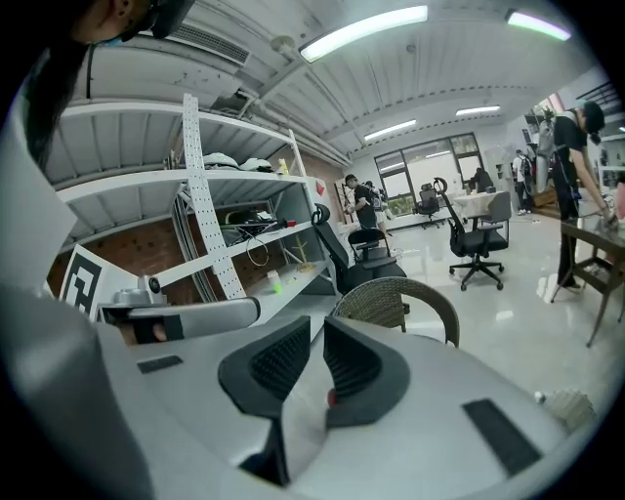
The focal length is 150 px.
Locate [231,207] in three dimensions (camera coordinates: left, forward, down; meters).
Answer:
(0.834, 1.278, -0.365)

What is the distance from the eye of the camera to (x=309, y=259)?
1.646 m

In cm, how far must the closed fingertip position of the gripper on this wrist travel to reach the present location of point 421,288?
67.9

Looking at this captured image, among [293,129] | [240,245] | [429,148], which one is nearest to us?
[240,245]

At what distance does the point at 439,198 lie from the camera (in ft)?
11.295

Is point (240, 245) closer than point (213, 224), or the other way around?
point (213, 224)

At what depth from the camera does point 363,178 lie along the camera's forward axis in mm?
4542

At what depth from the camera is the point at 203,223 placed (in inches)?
22.24

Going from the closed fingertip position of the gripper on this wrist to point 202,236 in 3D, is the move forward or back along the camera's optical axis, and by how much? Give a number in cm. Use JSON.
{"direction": "forward", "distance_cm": 44.8}

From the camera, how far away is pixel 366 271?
127.8 centimetres

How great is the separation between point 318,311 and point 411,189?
464.9cm

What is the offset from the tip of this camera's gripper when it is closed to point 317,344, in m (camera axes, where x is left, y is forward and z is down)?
(-0.004, 1.051, 0.827)

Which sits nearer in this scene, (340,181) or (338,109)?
(338,109)

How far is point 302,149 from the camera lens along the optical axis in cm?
270.5

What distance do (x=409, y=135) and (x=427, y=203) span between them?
2207 mm

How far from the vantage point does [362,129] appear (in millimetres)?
2954

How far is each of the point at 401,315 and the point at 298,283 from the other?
29.26 inches

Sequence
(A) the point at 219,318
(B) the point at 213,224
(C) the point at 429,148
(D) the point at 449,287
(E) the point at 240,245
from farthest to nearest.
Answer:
1. (C) the point at 429,148
2. (D) the point at 449,287
3. (E) the point at 240,245
4. (B) the point at 213,224
5. (A) the point at 219,318

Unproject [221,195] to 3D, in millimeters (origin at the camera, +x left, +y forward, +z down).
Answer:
(755, 990, -385)

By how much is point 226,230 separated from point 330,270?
1013 millimetres

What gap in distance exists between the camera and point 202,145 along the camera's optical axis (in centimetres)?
81.4

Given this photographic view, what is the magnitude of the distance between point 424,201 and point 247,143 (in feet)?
14.764

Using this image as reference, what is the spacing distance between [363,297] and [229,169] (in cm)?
103.3

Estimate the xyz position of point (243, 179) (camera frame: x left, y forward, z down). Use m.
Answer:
(0.461, 0.806, -0.408)

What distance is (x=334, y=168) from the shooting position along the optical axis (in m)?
4.134

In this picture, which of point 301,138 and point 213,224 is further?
point 301,138

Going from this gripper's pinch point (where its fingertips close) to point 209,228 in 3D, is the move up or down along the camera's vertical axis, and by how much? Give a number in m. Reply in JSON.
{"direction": "up", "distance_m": 0.133}
